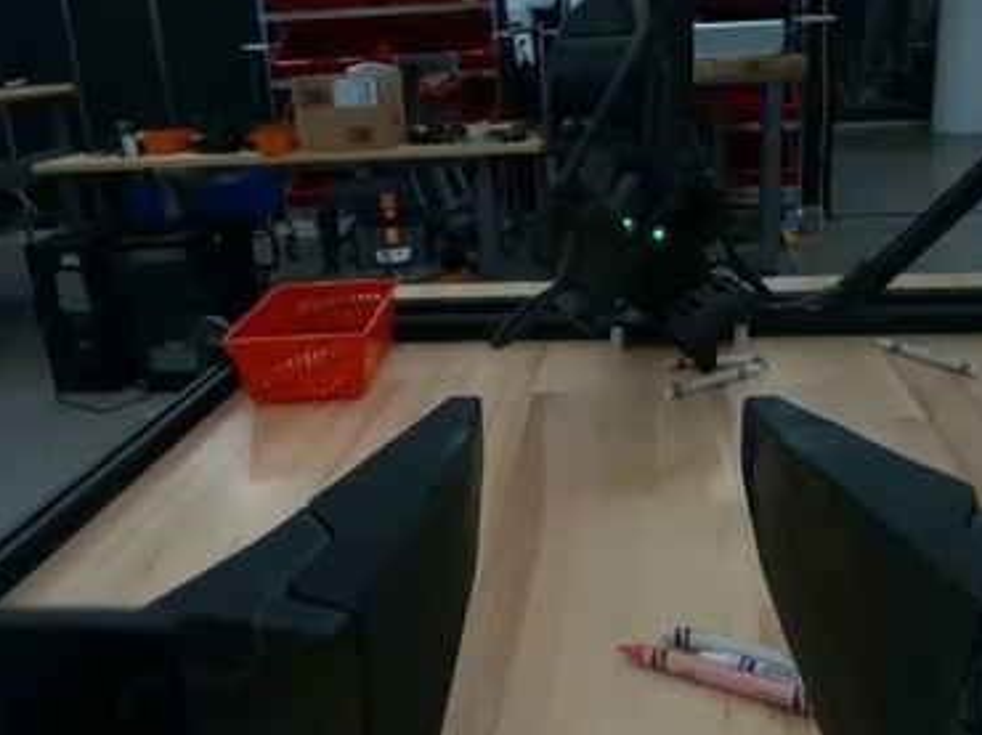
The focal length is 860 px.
To grasp the pink crayon, the jaws have to slide right.
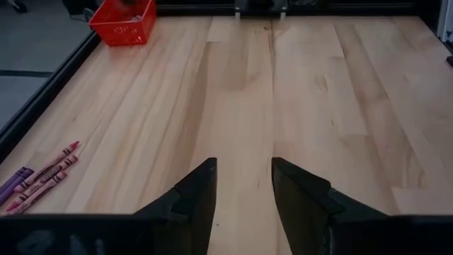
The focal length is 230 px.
To grasp the pale crayon near <68, 149>, the jaws have to slide left.
